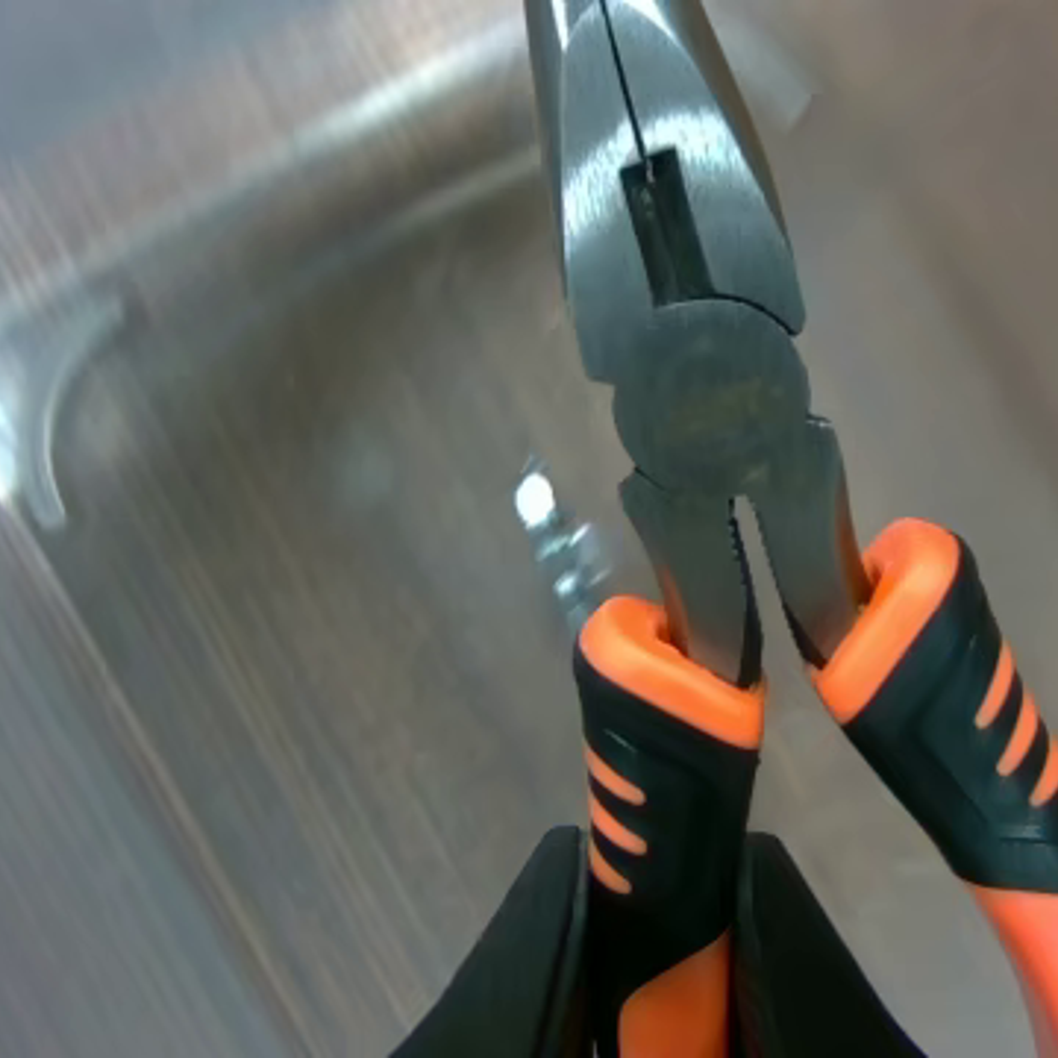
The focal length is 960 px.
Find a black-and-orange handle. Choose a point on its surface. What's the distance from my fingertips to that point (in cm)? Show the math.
Where the fingertips would meet: pixel (659, 876), depth ≈ 9.5 cm
Black-and-orange handle: pixel (674, 724), depth ≈ 7.3 cm
Forward = object depth − fingertip depth = 7.3 − 9.5 = -2.2 cm
Right of the fingertips ≈ 0.1 cm
Down from the fingertips ≈ -2.0 cm
Total distance = √(forward² + right² + down²) = √((-2.2)² + 0.1² + (-2.0)²) = 3.0 cm
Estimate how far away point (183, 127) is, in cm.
16.3
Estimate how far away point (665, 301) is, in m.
0.079
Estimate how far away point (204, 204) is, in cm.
16.3
